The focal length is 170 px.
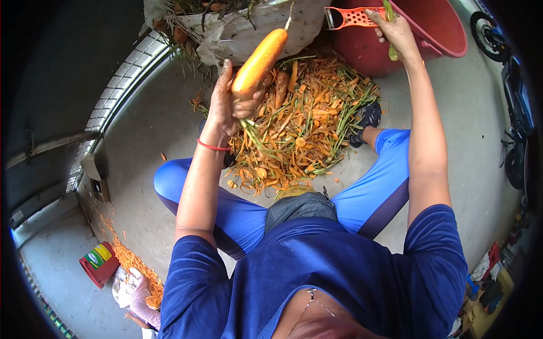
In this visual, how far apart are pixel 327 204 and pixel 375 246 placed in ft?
0.662

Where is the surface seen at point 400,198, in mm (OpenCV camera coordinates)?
(303, 67, 325)

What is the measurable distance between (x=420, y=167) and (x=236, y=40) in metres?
0.540

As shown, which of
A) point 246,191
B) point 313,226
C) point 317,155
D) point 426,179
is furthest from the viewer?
point 246,191

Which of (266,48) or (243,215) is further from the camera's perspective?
(243,215)

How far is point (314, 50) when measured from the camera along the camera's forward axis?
595mm

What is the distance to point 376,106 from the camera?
2.232 ft

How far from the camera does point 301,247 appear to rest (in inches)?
9.77

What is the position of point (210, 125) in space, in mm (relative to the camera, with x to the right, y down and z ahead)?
(-105, -75, 273)

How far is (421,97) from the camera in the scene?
0.194 metres

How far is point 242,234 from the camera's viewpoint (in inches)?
16.12

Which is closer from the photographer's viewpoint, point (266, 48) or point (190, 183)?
point (266, 48)

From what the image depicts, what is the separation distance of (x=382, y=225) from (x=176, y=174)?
0.518 metres

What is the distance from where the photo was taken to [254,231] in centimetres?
42.8

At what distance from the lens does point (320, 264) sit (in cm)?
20.5

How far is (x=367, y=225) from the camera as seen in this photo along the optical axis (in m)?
0.376

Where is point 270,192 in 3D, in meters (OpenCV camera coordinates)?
(-0.008, 0.114, 0.864)

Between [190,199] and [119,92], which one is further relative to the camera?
[119,92]

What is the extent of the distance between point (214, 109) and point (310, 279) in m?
0.284

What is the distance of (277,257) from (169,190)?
0.265m

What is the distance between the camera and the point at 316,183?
0.834 meters

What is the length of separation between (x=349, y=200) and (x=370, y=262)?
0.252 meters

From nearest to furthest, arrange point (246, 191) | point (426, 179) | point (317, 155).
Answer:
point (426, 179)
point (317, 155)
point (246, 191)
